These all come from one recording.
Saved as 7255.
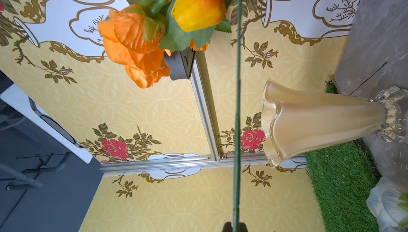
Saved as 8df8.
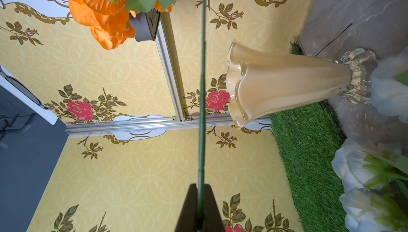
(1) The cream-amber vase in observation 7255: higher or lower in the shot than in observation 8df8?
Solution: Lower
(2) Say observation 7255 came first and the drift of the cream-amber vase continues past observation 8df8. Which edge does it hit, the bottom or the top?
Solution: The top
